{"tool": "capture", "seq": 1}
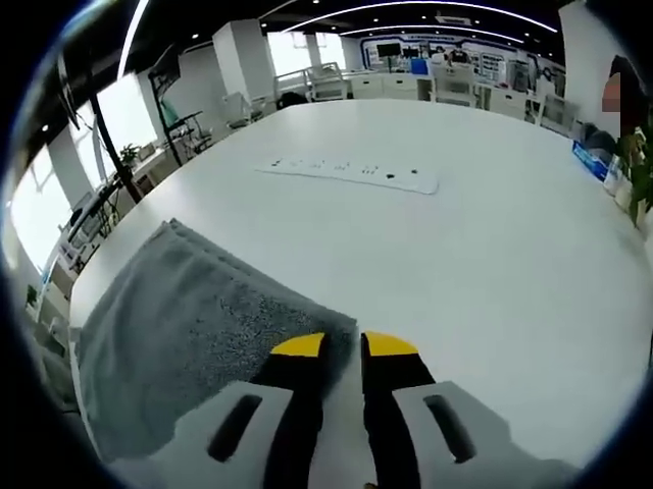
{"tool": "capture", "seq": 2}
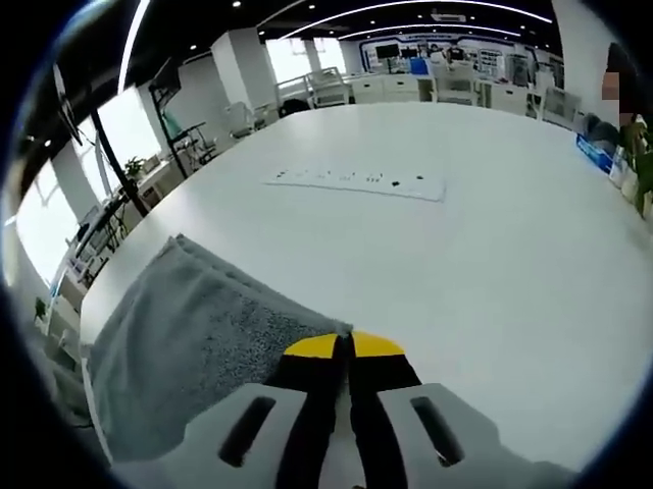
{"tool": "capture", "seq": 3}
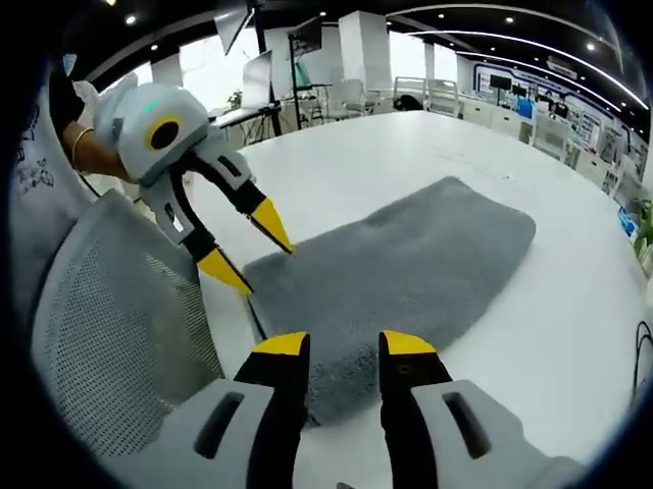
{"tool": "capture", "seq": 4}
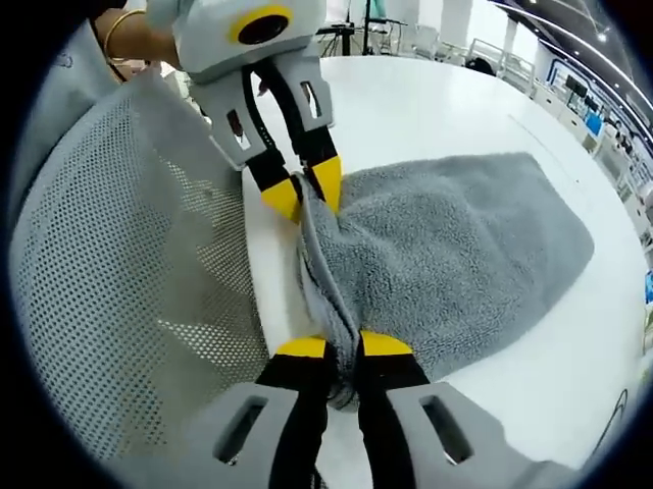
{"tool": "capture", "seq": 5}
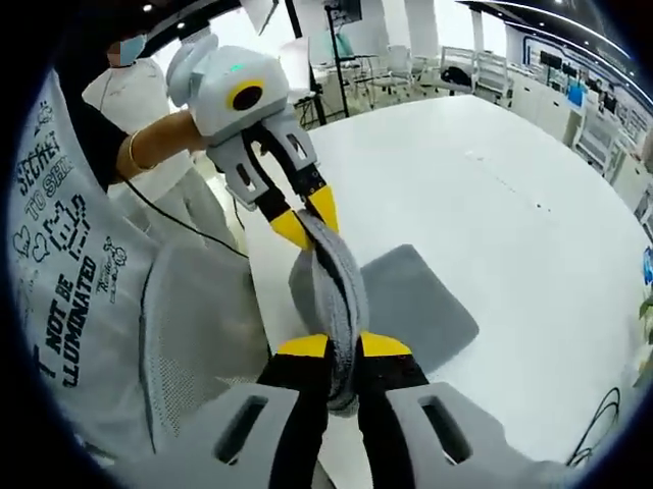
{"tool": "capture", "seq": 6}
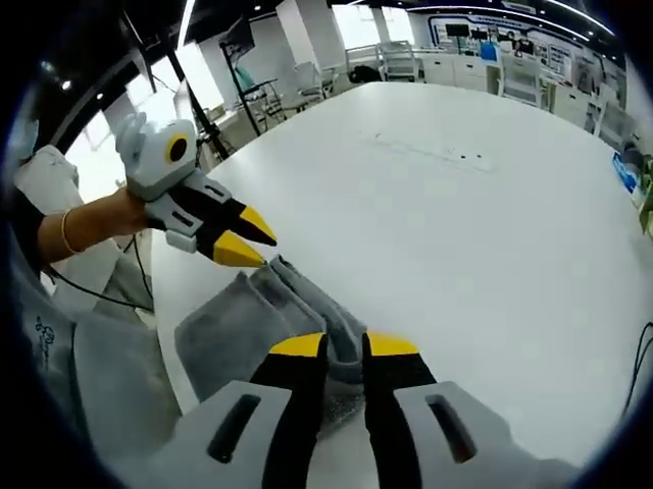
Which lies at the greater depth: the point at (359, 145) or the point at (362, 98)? point at (362, 98)
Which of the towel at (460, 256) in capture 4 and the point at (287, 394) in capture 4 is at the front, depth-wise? point at (287, 394) in capture 4
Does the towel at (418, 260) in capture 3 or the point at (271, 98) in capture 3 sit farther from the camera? point at (271, 98) in capture 3
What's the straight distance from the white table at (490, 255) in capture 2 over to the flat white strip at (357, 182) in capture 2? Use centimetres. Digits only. 18.7
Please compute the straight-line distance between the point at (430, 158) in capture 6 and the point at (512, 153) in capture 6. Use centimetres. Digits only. 18.7
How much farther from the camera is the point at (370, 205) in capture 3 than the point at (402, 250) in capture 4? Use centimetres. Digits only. 17.7
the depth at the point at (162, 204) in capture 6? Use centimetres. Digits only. 15.8
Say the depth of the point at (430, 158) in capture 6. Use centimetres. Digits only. 34.2
